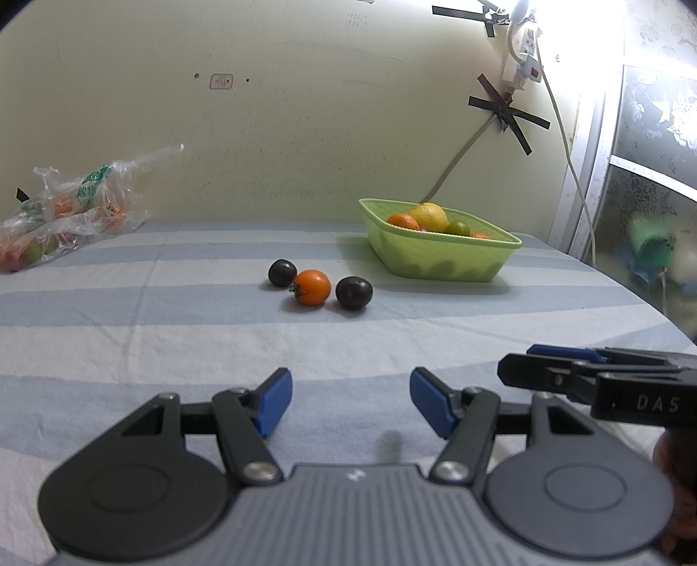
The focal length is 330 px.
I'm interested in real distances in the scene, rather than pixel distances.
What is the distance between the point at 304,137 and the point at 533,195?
51.4cm

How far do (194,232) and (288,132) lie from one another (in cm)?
20.1

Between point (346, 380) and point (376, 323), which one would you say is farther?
point (376, 323)

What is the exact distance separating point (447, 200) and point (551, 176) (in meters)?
0.31

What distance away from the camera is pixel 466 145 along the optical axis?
52.4 centimetres

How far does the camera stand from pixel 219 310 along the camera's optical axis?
0.23 meters

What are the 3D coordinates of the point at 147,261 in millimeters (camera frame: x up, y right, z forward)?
(41, -221, 293)

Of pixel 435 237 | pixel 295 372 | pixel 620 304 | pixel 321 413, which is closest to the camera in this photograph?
pixel 321 413

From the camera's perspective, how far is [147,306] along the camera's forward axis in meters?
0.22

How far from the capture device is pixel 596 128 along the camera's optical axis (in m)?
0.53

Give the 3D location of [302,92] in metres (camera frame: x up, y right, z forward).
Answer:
(0.307, -0.078, 0.405)

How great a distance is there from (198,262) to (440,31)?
1.724ft

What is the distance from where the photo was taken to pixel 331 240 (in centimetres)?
41.2

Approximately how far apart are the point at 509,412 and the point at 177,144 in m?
0.50

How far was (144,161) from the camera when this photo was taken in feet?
1.22

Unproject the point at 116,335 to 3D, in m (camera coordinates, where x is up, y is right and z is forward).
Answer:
(-0.026, -0.170, 0.185)

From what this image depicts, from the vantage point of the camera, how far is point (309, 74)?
393 millimetres

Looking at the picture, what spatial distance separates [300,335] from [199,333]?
7.2cm

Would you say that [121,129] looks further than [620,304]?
No

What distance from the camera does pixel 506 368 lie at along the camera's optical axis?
161mm

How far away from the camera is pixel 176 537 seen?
0.118 ft

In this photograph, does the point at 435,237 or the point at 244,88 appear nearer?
the point at 435,237

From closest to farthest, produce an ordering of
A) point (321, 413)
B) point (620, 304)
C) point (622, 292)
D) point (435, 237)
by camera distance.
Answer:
point (321, 413)
point (435, 237)
point (620, 304)
point (622, 292)
